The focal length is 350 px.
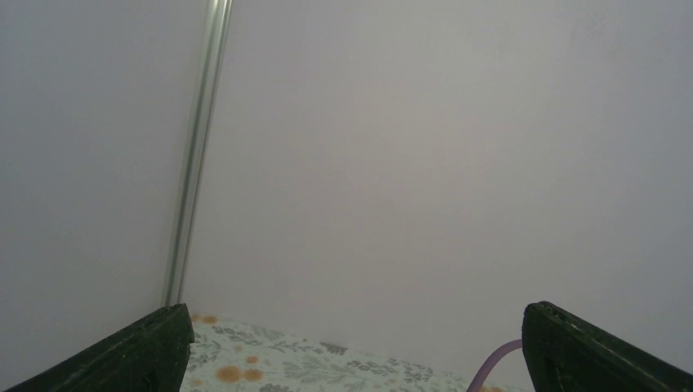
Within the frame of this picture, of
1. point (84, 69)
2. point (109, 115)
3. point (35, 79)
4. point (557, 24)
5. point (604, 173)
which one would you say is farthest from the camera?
point (604, 173)

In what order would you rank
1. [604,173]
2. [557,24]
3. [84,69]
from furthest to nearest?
[604,173] → [557,24] → [84,69]

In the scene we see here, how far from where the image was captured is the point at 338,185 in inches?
26.66

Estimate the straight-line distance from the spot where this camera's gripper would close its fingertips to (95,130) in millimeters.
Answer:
436

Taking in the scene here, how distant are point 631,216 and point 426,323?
0.445m

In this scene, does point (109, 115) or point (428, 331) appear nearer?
point (109, 115)

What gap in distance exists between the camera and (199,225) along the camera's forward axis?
70.1 cm

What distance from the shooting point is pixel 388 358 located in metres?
0.743

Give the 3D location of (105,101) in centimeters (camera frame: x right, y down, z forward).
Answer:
(-28.2, -10.8, 40.6)

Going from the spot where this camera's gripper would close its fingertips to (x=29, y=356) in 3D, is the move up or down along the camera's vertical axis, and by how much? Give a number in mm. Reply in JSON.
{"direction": "down", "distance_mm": 142}

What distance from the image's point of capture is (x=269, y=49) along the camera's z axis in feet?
2.087

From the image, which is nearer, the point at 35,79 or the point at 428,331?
the point at 35,79

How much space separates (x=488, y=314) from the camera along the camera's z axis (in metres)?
0.718

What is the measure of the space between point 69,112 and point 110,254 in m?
0.215

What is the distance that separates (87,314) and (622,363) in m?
0.583

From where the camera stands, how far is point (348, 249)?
70.1 cm

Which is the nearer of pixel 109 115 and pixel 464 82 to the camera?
pixel 109 115

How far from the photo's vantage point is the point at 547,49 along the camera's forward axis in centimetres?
62.0

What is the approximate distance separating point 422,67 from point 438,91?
51mm

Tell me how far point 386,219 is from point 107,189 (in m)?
0.453

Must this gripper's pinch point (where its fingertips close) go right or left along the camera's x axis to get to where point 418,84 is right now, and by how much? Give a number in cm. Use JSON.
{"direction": "right", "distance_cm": 12.6}

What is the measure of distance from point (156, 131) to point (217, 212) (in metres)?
0.212

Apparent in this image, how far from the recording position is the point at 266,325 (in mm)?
739

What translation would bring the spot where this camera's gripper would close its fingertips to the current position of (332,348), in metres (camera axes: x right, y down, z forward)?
(-0.034, 0.282, 0.634)

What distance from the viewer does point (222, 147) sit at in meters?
0.671

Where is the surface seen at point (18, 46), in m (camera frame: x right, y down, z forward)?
(-0.273, -0.123, 0.291)

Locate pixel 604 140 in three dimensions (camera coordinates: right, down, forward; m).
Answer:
(0.471, -0.101, 0.644)
